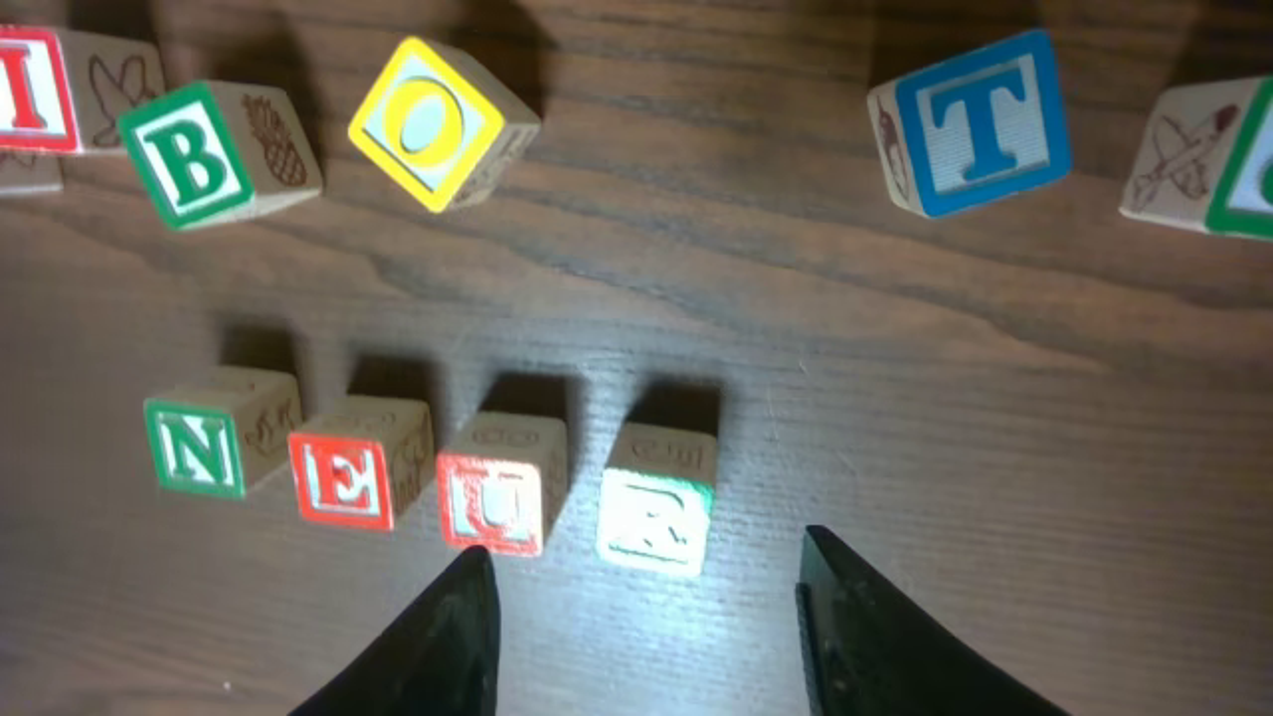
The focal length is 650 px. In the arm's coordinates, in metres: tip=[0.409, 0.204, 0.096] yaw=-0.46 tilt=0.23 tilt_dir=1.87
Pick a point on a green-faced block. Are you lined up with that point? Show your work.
Green-faced block: pixel (661, 466)
Going straight down, the gripper lands at: (685, 383)
Error right in the image ≈ -0.004 m
Error up in the image ≈ -0.017 m
Image right, in the arm's axes = (cos(yaw), sin(yaw)) = (cos(-0.46), sin(-0.46)) = (0.896, -0.444)
Image up, in the arm's axes = (-sin(yaw), cos(yaw)) = (0.444, 0.896)
Move = error right × image right + error up × image up = -0.004 × (0.896, -0.444) + (-0.017) × (0.444, 0.896) = (-0.011, -0.013) m
New position = tip + move = (0.409, 0.204) + (-0.011, -0.013) = (0.398, 0.191) m
Distance to move = √((-0.011)² + (-0.013)²) = 0.017 m
Lined up (within 0.02 m)? 0.017 < 0.02, so yes
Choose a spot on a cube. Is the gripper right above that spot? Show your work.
Cube: pixel (969, 116)
Going straight down, the gripper lands at: (685, 383)
Error right in the image ≈ 0.060 m
Error up in the image ≈ 0.071 m
Image right, in the arm's axes = (cos(yaw), sin(yaw)) = (cos(-0.46), sin(-0.46)) = (0.896, -0.444)
Image up, in the arm's axes = (-sin(yaw), cos(yaw)) = (0.444, 0.896)
Move = error right × image right + error up × image up = 0.060 × (0.896, -0.444) + 0.071 × (0.444, 0.896) = (0.085, 0.037) m
New position = tip + move = (0.409, 0.204) + (0.085, 0.037) = (0.494, 0.241) m
Distance to move = √(0.085² + 0.037²) = 0.093 m
Lined up (within 0.02 m)? 0.093 ≥ 0.02, so no
